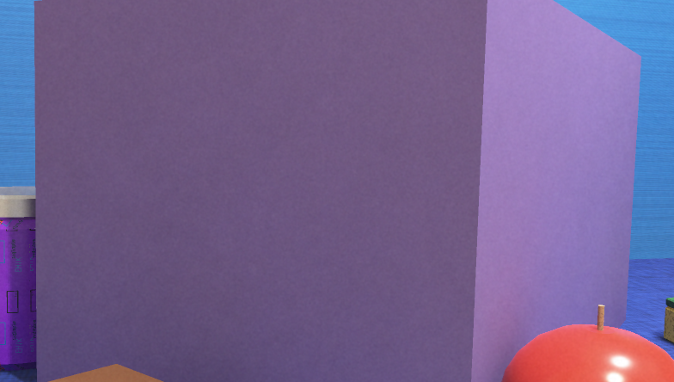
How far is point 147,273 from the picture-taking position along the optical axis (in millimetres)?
380

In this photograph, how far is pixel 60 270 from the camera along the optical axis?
0.41 metres

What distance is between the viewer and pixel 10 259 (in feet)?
1.48

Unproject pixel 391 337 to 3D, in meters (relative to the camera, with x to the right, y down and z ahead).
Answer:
(0.023, 0.061, 0.311)

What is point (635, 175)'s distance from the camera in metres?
1.16

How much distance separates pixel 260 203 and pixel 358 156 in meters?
0.06

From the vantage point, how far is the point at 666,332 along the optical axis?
0.56 metres

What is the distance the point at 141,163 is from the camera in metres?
0.38

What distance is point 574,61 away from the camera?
1.341ft

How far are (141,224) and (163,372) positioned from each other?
7.6cm

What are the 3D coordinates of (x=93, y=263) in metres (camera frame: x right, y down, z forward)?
(-0.130, 0.039, 0.399)

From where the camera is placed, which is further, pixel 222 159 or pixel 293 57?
pixel 222 159

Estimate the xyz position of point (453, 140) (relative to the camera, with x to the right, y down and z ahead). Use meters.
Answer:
(0.046, -0.020, 0.292)

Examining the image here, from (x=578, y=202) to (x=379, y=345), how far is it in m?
0.19

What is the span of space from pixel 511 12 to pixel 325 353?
0.17 m

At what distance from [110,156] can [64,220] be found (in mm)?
51

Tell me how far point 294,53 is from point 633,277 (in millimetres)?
616

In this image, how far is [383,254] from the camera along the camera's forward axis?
31.0 cm

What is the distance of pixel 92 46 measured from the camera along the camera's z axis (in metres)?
0.39
